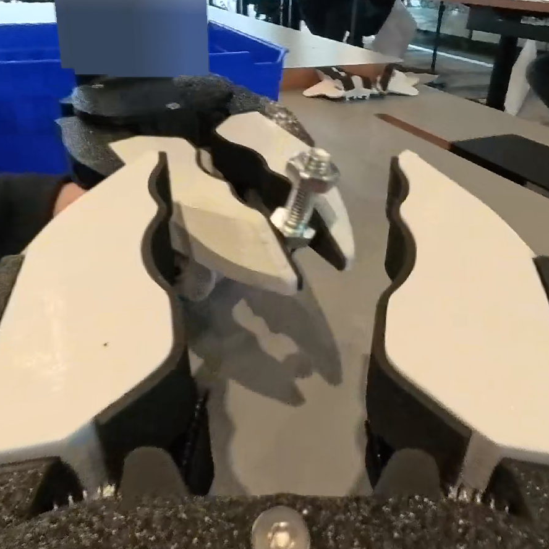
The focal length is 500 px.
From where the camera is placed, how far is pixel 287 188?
0.552 feet

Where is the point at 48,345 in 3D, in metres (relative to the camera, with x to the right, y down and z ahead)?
(-0.033, 0.009, 0.076)

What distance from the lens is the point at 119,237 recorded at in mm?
95

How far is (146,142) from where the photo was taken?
18.5cm

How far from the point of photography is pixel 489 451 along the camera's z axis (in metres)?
0.064

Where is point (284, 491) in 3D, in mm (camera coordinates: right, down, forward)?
(4, 73, 189)

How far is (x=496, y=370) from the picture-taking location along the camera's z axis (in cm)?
7.2

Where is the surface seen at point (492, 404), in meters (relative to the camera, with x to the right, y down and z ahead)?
(0.028, 0.016, 0.068)

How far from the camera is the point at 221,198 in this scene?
6.16 inches

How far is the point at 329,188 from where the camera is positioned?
0.138m

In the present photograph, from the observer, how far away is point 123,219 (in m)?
0.099

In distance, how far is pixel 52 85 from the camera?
32.5cm
